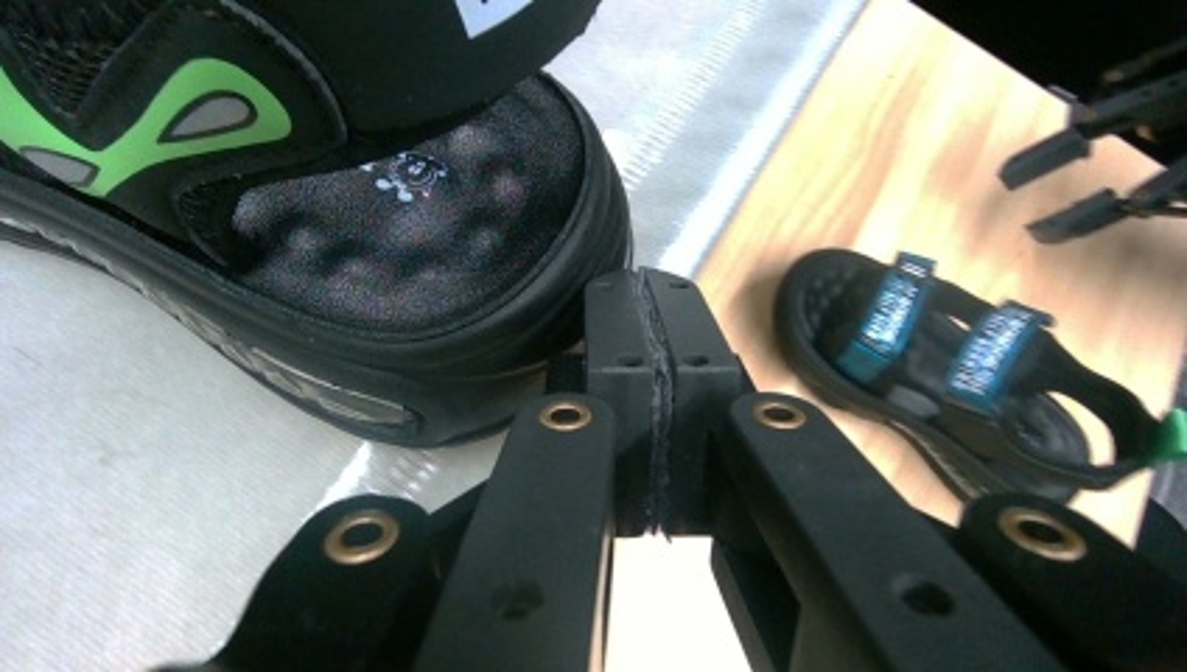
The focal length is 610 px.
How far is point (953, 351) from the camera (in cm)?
31.9
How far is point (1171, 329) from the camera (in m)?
0.389
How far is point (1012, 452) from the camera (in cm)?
27.3
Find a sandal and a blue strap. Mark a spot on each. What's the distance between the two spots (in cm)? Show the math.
Sandal: pixel (975, 385), depth ≈ 25.6 cm
Blue strap: pixel (874, 345), depth ≈ 27.9 cm
Difference in the image plane ≈ 3.6 cm
Depth difference = 27.9 - 25.6 = 2.3 cm
Distance = sqrt(difference in the image plane^2 + depth difference^2) = sqrt(3.6^2 + 2.3^2) = 4.3 cm
